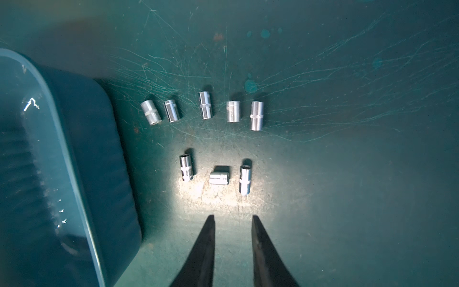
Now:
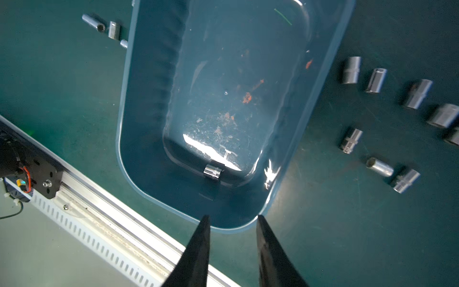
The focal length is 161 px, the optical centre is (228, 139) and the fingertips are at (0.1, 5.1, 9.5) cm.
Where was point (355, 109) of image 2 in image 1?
[178, 137]
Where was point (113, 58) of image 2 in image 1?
out of view
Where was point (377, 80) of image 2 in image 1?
[169, 110]
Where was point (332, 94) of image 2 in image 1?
[155, 135]
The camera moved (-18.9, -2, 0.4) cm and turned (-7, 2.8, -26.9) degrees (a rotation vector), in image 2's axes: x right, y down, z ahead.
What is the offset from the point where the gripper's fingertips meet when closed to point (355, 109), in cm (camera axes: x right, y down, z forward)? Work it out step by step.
Match in image 1: (178, 137)
Lens distortion: small
With the camera's turn undone = (178, 137) rotated by (7, -2.8, 26.9) degrees = (180, 93)
Disparity in x = 180 - 355 = -175 px
Pixels from centre = 180 - 228 = -48 px
Depth = (focal length × move right - pixels from centre × move ahead) / disparity = (161 × (-18.9) - (-48) × 0.4) / (-175) = (-3042.9 - (-19.2)) / (-175) = -3023.7 / (-175) = 17.3 cm
Right of the camera ≈ 13.7 cm
Down from the camera ≈ -3.0 cm
Offset = (right, down, depth) - fingertips = (13.7, -3.0, 17.3) - (0.1, 5.1, 9.5) = (13.6, -8.1, 7.8) cm
Is that point where the fingertips would close? no
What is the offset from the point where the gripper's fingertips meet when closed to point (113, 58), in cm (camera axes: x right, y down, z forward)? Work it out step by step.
Match in image 1: out of view, so can't triangulate
Depth ≈ 22.0 cm
Right of the camera ≈ -15.7 cm
Down from the camera ≈ -10.3 cm
Offset = (right, down, depth) - fingertips = (-15.7, -10.3, 22.0) - (0.1, 5.1, 9.5) = (-15.8, -15.4, 12.5) cm
Is that point where the fingertips would close? no
